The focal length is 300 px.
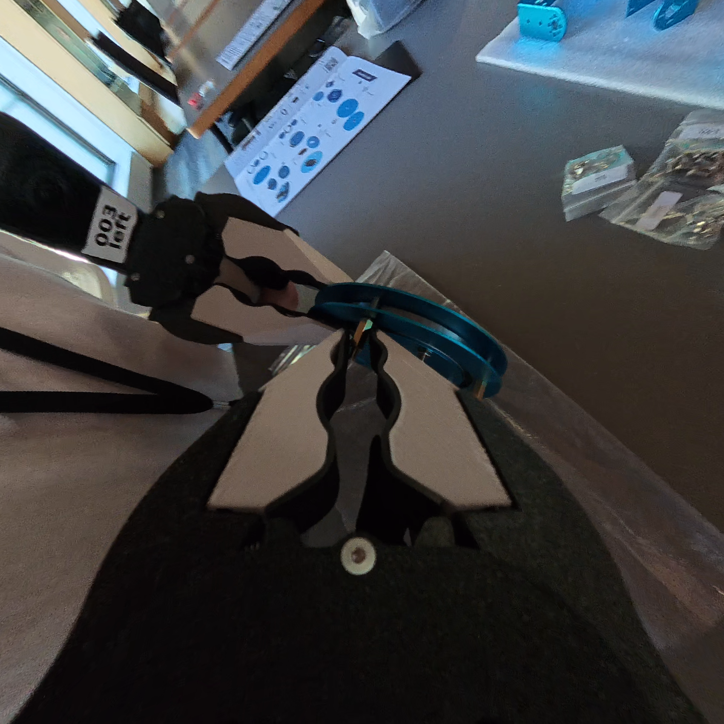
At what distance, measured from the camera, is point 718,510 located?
141mm

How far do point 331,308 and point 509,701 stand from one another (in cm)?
13.6

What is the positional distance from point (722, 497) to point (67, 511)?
0.33m

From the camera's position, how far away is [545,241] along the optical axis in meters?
0.23

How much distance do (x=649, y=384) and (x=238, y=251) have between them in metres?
0.25

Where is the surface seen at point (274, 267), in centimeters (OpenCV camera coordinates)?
(-5.1, -5.5, 17.7)

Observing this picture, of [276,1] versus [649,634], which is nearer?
[649,634]

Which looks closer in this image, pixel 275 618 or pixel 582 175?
pixel 275 618

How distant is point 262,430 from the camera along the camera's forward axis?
0.265 ft

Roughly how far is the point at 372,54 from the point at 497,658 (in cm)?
68.5

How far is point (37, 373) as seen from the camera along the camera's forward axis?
189 mm

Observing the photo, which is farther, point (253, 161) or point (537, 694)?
point (253, 161)

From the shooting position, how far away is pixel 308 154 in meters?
0.46

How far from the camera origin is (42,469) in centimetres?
17.1

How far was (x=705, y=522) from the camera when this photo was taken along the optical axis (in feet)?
0.47

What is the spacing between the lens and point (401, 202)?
32.7 cm

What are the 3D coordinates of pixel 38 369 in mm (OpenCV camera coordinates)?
(-202, 5, 189)
